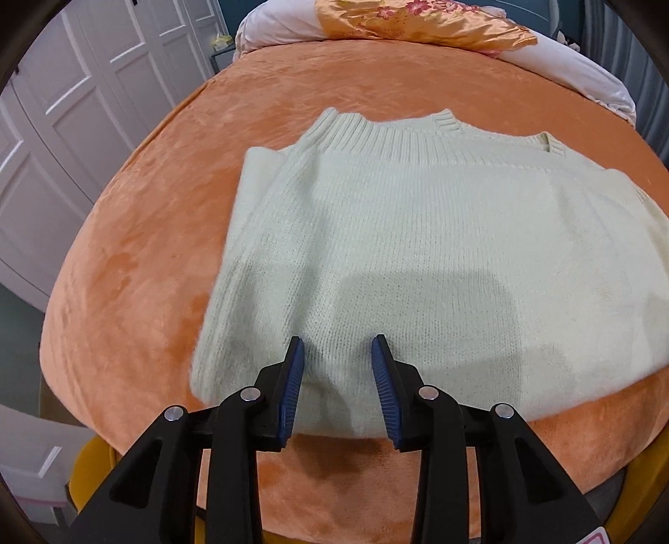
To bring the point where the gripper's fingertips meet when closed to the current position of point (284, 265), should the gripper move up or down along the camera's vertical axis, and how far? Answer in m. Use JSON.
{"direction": "up", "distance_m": 0.042}

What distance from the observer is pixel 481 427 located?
61 mm

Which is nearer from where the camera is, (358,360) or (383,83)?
(358,360)

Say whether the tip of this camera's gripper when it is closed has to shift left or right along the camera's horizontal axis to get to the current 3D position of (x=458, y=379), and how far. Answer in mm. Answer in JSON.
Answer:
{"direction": "right", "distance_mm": 60}

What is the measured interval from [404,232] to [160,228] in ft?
0.69

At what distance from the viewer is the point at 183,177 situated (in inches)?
9.26

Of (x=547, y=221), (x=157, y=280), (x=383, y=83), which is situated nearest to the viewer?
(x=547, y=221)

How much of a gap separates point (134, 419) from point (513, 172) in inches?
13.67

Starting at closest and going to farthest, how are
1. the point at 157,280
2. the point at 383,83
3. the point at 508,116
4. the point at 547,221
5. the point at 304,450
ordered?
the point at 304,450 → the point at 547,221 → the point at 157,280 → the point at 508,116 → the point at 383,83

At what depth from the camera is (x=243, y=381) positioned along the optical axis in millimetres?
120

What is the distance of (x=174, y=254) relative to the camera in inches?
7.05

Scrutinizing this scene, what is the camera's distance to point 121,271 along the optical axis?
0.588 ft

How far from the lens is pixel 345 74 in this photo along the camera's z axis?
353 millimetres

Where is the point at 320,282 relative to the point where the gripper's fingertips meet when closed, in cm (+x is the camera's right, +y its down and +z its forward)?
(-0.8, -3.3, 1.0)

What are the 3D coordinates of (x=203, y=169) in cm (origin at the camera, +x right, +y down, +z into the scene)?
(-14.4, -11.8, 23.6)

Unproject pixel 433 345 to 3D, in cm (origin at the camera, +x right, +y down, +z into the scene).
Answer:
(4.8, 3.3, 11.9)

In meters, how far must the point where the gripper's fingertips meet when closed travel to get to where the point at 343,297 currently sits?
0.03

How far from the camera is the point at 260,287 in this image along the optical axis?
0.14 m

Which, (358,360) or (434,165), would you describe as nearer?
(358,360)

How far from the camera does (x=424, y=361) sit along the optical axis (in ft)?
0.38

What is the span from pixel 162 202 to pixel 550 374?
13.72 inches

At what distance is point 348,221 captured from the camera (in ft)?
0.52

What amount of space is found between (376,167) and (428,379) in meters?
0.15

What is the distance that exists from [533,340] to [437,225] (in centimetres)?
9.1

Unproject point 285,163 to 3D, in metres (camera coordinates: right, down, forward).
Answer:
(-0.039, -0.088, 0.182)

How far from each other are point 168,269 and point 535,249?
0.27 metres
